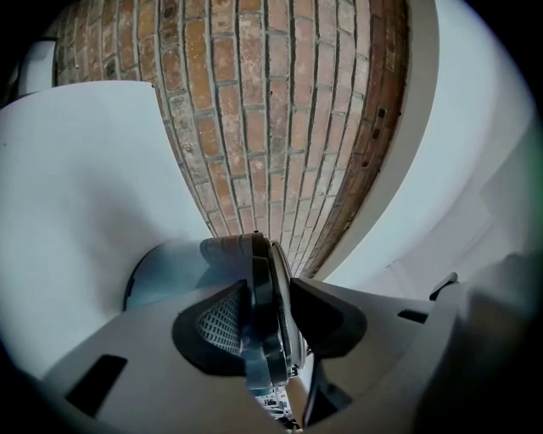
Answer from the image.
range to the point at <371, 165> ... 40.4 cm
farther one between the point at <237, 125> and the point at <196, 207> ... the point at <196, 207>
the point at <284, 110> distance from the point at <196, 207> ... 38.4 cm
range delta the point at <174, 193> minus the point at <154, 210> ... 7.5 cm
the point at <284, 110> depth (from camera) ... 25.9 cm
